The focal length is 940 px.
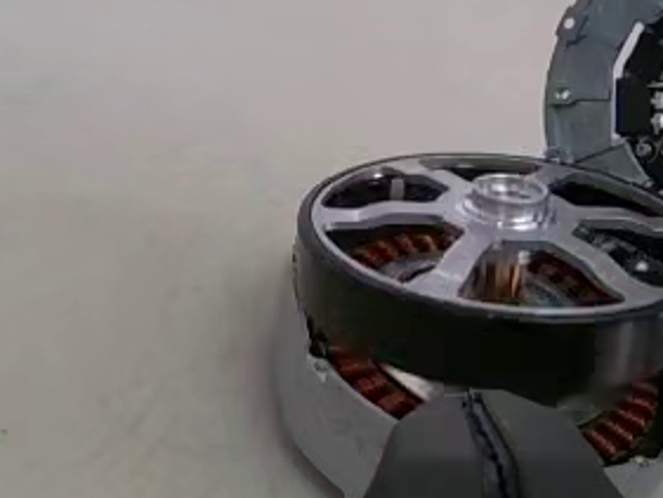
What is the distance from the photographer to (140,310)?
0.201m

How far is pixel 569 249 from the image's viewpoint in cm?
16.5

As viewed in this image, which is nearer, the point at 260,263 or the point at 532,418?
the point at 532,418

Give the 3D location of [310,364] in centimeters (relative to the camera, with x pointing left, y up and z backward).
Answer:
(0.4, -2.1, -16.7)

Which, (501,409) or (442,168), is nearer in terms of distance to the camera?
(501,409)

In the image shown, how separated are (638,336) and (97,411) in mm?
99

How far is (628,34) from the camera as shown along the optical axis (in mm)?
196

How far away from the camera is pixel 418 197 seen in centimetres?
19.2

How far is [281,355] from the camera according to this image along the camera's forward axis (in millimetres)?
185

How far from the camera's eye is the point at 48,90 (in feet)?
0.899

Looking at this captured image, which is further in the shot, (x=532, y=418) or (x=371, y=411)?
(x=371, y=411)

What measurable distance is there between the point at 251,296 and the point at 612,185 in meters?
0.082

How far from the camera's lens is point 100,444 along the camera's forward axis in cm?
16.9

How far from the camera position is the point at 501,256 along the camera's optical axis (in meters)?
0.166

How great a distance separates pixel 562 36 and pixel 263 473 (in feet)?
0.366

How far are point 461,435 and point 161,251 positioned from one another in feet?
0.494

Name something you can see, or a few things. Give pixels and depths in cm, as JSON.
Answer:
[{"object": "copper-wound motor housing", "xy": [364, 414], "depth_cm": 15.3}, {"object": "black-rimmed silver-spoked rotor", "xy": [503, 282], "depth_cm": 16.0}, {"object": "grey notched lid", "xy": [600, 57], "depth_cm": 20.0}]

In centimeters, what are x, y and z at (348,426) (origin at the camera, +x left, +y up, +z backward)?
(-0.3, -3.1, -16.1)
